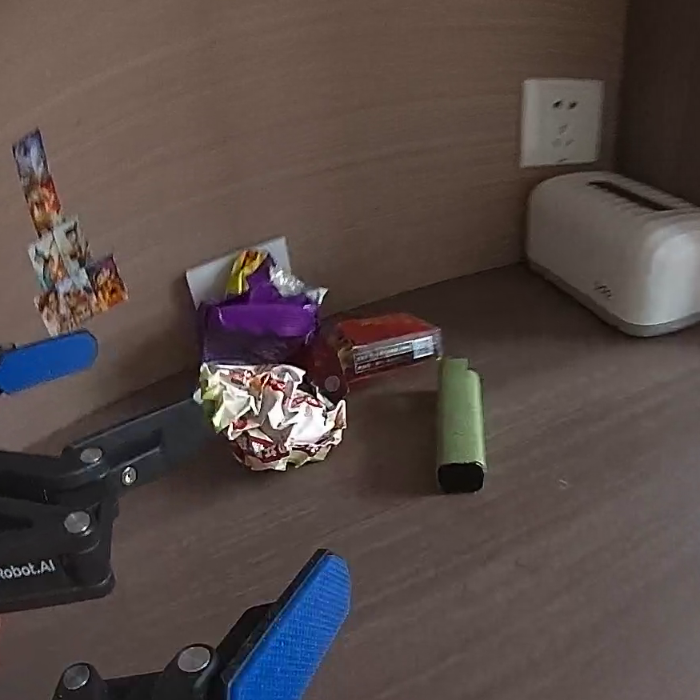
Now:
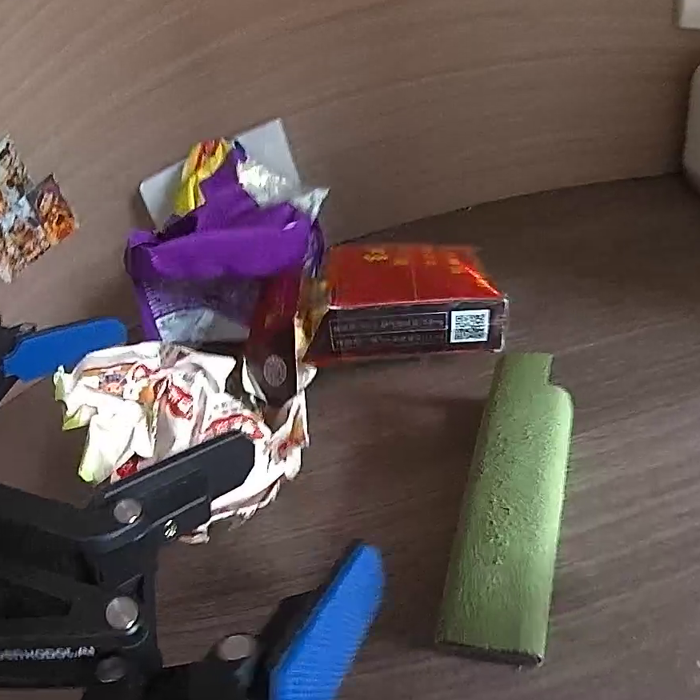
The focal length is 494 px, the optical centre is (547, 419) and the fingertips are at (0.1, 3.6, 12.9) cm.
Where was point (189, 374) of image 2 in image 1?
[281, 373]
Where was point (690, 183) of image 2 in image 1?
[530, 266]
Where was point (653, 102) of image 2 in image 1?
[506, 218]
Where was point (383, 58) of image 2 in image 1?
[349, 201]
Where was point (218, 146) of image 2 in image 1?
[258, 254]
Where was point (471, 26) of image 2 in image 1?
[399, 179]
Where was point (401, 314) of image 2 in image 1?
[387, 345]
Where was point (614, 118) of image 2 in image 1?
[482, 230]
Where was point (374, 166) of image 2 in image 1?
[342, 271]
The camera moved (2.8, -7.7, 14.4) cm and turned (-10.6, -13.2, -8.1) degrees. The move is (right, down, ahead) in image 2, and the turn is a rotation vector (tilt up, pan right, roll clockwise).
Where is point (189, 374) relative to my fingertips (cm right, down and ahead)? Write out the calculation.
In image 1: (281, 373)
Lens distortion: too large to triangulate
Estimated depth ≈ 11.5 cm
Right of the camera ≈ -10.4 cm
Down from the camera ≈ -1.3 cm
From the fingertips = (right, down, depth) − fingertips = (-10.4, -1.3, 11.5) − (0.1, 3.6, 12.9) = (-10.5, -4.9, -1.4) cm
Between the fingers? no
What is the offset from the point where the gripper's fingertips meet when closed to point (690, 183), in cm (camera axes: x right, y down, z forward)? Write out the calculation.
In image 1: (530, 266)
Lens distortion: too large to triangulate
Estimated depth ≈ 26.3 cm
Right of the camera ≈ 8.6 cm
Down from the camera ≈ -14.2 cm
From the fingertips = (right, down, depth) − fingertips = (8.6, -14.2, 26.3) − (0.1, 3.6, 12.9) = (8.5, -17.8, 13.4) cm
Between the fingers? no
